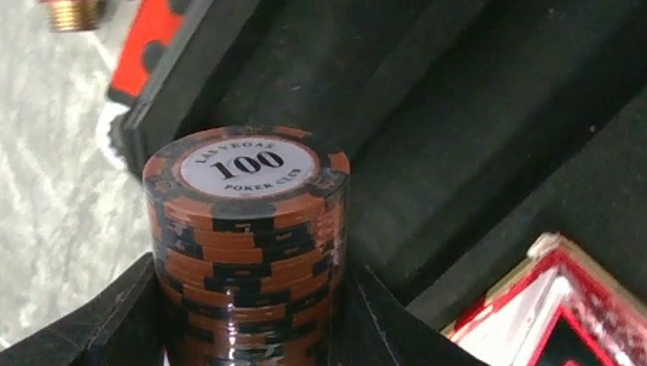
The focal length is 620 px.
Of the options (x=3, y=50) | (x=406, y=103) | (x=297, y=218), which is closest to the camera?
(x=297, y=218)

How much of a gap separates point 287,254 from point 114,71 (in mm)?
172

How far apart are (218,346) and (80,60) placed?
0.647 feet

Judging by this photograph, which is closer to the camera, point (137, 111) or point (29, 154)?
point (137, 111)

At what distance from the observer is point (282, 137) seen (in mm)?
133

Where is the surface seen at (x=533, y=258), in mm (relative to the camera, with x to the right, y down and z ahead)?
(53, 19, 161)

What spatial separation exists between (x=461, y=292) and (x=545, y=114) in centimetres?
5.5

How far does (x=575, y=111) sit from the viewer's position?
176 mm

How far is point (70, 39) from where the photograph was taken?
0.270 metres

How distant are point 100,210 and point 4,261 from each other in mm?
82

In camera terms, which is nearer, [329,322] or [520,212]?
[329,322]

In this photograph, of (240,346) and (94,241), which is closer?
(240,346)

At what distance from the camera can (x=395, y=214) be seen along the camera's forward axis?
8.00 inches

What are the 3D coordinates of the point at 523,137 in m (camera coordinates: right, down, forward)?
(0.057, -0.013, 0.182)

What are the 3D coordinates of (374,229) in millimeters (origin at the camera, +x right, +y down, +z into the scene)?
(16, 16, 208)

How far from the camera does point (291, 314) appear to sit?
0.116 metres

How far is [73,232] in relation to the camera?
11.88 inches

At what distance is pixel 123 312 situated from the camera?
10.2cm

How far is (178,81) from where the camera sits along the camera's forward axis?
7.64 inches

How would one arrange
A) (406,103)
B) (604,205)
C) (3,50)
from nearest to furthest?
(604,205), (406,103), (3,50)

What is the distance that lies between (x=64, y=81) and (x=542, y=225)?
21.7cm

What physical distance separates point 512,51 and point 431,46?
0.092ft

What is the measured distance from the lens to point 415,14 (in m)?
0.181
